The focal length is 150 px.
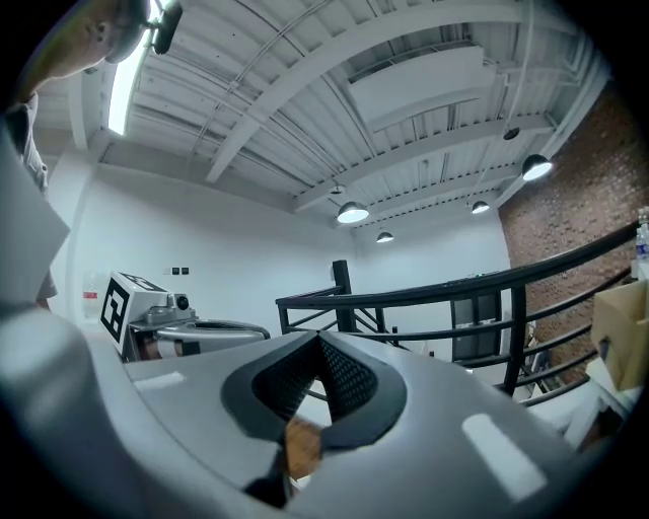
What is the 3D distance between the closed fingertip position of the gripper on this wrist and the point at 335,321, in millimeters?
1814

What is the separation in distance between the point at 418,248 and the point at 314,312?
4.119 meters

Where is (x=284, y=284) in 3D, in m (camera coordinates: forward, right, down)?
(2.848, -0.720, 0.540)

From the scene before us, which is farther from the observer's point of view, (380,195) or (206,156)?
(380,195)

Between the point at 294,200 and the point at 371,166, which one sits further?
the point at 294,200

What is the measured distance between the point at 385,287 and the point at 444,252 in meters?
2.411

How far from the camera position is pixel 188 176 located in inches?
62.88

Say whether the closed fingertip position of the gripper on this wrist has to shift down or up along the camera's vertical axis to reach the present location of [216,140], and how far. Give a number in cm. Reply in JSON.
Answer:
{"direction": "up", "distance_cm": 157.3}

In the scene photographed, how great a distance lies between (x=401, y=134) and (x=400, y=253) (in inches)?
163.36

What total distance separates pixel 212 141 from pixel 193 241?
4.485 ft

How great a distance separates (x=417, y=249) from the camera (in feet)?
15.874

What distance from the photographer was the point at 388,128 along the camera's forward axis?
5.585 ft

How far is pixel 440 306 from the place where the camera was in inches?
163.40

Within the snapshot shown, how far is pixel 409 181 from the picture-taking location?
10.268 feet

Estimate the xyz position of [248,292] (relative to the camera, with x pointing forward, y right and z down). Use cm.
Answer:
(223.9, -115.1, 57.2)

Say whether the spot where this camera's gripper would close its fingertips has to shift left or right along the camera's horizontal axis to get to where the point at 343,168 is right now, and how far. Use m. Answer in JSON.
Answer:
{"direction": "right", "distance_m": 0.400}

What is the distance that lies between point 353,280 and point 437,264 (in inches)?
118.31

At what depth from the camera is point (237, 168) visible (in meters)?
2.125

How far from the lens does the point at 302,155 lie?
2033 millimetres

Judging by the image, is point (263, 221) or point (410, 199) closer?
point (263, 221)

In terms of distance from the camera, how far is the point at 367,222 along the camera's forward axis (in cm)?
567.5

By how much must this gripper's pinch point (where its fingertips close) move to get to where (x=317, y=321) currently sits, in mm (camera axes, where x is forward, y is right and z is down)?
(3299, -89, 1487)

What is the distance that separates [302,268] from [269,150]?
7.680ft

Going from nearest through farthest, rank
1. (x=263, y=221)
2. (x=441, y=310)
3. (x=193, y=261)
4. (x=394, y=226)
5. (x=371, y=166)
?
(x=193, y=261), (x=371, y=166), (x=263, y=221), (x=441, y=310), (x=394, y=226)

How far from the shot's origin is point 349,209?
2.215m

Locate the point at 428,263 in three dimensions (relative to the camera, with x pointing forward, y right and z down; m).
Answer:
(4.625, 3.659, 0.235)

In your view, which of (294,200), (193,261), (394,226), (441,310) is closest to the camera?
(193,261)
